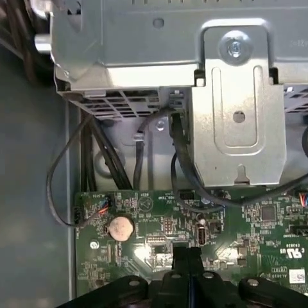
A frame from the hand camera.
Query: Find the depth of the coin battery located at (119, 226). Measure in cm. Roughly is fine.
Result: 21 centimeters
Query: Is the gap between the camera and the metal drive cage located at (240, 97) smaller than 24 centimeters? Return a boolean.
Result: true
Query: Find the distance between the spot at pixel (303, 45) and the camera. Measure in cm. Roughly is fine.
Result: 13 centimeters
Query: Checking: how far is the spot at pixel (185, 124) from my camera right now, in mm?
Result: 151 millimeters
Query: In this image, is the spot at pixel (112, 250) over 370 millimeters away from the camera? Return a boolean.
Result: false
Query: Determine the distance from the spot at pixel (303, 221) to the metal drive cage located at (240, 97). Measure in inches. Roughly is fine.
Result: 5 inches
